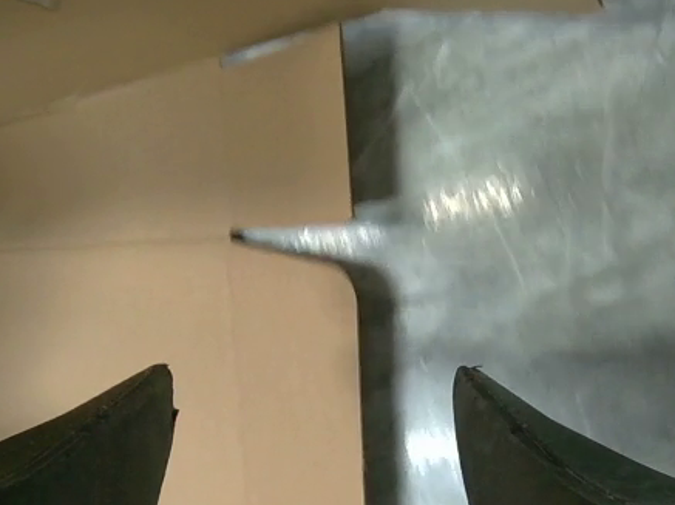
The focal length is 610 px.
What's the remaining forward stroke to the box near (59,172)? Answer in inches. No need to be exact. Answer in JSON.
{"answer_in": 5}

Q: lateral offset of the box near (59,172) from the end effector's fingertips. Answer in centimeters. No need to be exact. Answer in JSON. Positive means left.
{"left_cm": 12}

